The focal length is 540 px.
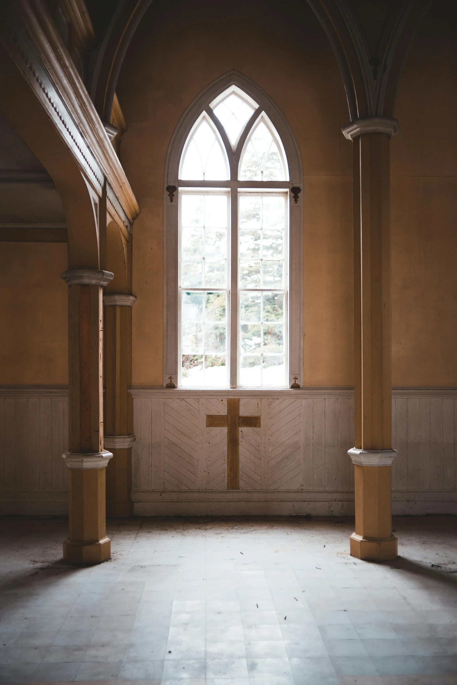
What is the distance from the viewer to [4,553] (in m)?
5.01

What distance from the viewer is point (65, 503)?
6.40m

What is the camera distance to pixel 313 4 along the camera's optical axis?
205 inches

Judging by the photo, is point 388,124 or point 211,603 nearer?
point 211,603

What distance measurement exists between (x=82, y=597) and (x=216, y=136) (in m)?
5.32

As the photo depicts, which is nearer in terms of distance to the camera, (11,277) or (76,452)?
(76,452)

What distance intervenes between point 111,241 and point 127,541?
3.17 meters

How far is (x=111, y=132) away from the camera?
4863 mm

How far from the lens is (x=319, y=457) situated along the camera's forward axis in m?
6.45

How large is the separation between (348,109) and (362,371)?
354 centimetres

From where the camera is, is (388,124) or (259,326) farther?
(259,326)

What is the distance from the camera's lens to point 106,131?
483cm

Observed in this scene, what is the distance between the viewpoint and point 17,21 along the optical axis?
2711mm

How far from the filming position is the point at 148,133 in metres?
6.58

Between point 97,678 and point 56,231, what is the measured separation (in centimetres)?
488

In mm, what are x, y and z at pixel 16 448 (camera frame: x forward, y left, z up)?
(6445, 2531, -1262)

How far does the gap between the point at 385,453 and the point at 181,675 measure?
267cm

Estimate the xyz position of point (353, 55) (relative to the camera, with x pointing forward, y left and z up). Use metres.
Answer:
(5.03, -1.17, 2.67)

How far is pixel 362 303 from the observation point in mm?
4980

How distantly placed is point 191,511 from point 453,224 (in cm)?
469

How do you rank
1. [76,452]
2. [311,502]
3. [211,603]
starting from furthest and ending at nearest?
[311,502] > [76,452] > [211,603]

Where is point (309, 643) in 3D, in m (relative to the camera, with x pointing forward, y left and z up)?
(3.28, -0.49, -1.83)

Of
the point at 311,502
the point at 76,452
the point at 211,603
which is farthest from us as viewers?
the point at 311,502
